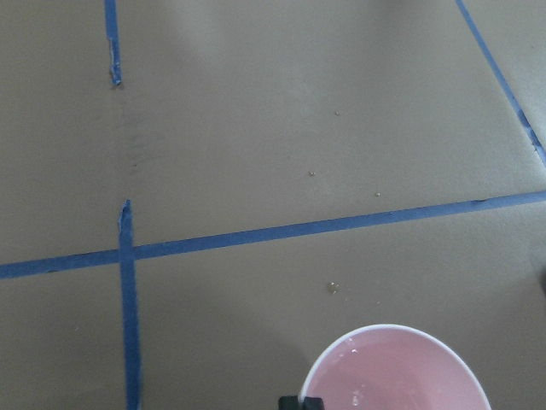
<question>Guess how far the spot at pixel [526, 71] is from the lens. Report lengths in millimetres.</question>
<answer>447 mm, roughly.</answer>
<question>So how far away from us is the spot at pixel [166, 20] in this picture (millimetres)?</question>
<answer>Roughly 374 mm.</answer>
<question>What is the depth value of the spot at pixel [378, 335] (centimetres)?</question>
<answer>About 20.8 cm.</answer>
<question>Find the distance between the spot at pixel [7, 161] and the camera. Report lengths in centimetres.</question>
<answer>Its depth is about 29.0 cm.</answer>
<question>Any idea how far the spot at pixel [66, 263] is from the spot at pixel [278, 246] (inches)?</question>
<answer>I get 5.9 in.</answer>
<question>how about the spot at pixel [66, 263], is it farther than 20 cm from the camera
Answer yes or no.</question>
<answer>yes</answer>
